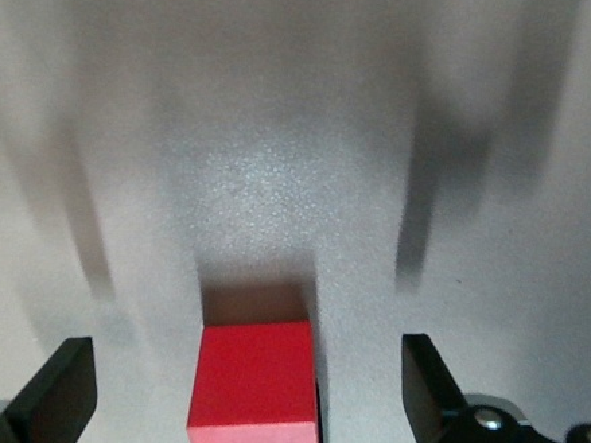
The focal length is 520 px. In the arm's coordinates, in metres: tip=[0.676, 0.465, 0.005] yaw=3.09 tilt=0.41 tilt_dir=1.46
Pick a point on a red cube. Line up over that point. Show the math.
Red cube: pixel (255, 411)
Spot straight below the gripper: (248, 344)
Error right in the picture: about 0.003 m
Error up in the picture: about 0.004 m
Picture right, in the arm's axes = (cos(yaw), sin(yaw)) = (cos(3.09), sin(3.09)) = (-0.999, 0.052)
Picture up, in the arm's axes = (-sin(yaw), cos(yaw)) = (-0.052, -0.999)
Move = error right * picture right + error up * picture up = 0.003 * (-0.999, 0.052) + 0.004 * (-0.052, -0.999) = (-0.003, -0.004) m
Target = tip + move = (0.676, 0.465) + (-0.003, -0.004) = (0.673, 0.461) m
Distance to move = sqrt((-0.003)^2 + (-0.004)^2) = 0.005 m
Lined up already (within 0.02 m)? 0.005 < 0.02, so yes
